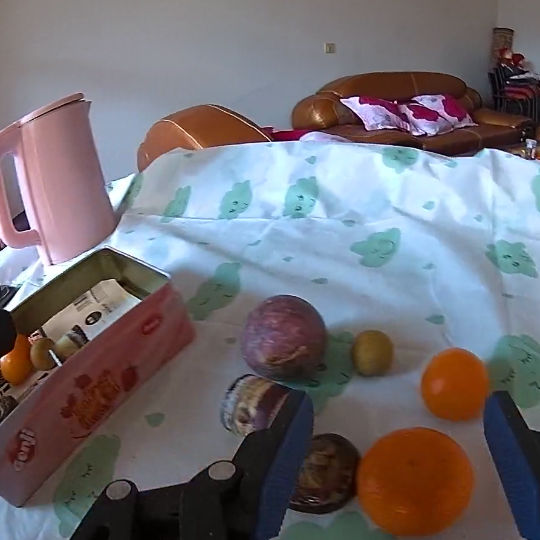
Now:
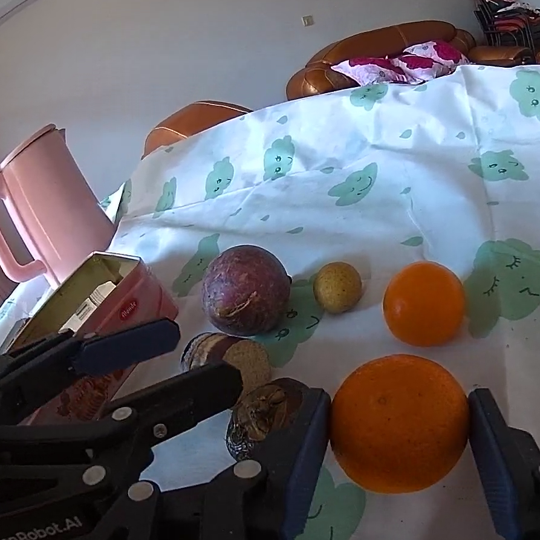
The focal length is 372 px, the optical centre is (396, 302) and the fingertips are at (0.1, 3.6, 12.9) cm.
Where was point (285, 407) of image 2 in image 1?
[337, 462]
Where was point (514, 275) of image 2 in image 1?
[526, 369]
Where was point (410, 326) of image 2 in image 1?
[444, 404]
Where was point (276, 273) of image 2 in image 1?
[322, 330]
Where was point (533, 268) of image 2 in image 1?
out of view
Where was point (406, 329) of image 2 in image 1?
[440, 406]
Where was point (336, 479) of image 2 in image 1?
[370, 525]
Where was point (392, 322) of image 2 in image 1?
[427, 398]
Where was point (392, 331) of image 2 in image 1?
[426, 406]
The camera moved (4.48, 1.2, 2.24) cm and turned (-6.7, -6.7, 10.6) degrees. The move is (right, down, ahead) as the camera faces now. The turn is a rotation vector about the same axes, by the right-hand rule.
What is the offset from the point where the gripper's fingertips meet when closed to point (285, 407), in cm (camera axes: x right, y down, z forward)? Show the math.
Match in image 1: (337, 462)
Lens distortion: large, but it has little effect on this depth
Without the rotation = (337, 462) rotated by (6.7, 6.7, -10.6) degrees = (407, 416)
Disparity in x = 407 - 285 = 122 px
Pixels from centre = 407 - 396 = 11 px
Depth = (focal length × move right - pixels from centre × move ahead) / disparity = (372 × 4.48 - 11 × 2.24) / 122 = (1666.56 - 24.64) / 122 = 1641.92 / 122 = 13.5 cm
Right of the camera ≈ -4.3 cm
Down from the camera ≈ 4.1 cm
Offset = (right, down, depth) - fingertips = (-4.3, 4.1, 13.5) - (0.1, 3.6, 12.9) = (-4.4, 0.5, 0.6) cm
Between the fingers? maybe
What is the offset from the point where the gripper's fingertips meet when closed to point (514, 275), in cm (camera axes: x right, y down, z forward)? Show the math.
Match in image 1: (526, 369)
Lens distortion: too large to triangulate
Depth ≈ 17.1 cm
Right of the camera ≈ 5.6 cm
Down from the camera ≈ -1.3 cm
Offset = (right, down, depth) - fingertips = (5.6, -1.3, 17.1) - (0.1, 3.6, 12.9) = (5.5, -4.9, 4.2) cm
Between the fingers? no
